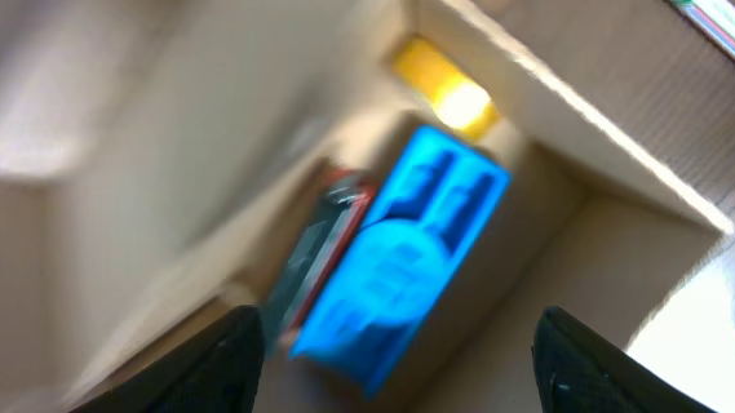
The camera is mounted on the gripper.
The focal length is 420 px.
how much distance between gripper fingers and the marker located at (731, 32) -> 22.3 cm
Gripper pointing at the blue plastic case located at (430, 212) with under 2 cm of offset from its axis? (yes/no) -> no
Along the approach direction, how far is the blue plastic case located at (430, 212) past the fingertips? -> 11.2 cm
